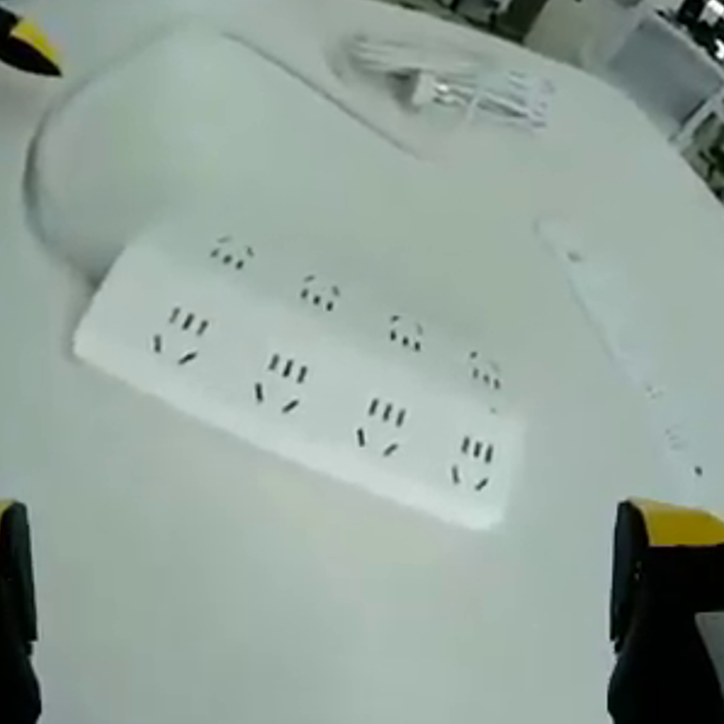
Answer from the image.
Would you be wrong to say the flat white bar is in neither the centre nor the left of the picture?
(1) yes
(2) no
(2) no

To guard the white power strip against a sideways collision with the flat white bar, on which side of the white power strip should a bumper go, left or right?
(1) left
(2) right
(2) right

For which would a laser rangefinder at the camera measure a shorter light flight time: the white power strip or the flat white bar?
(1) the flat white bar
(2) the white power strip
(2) the white power strip

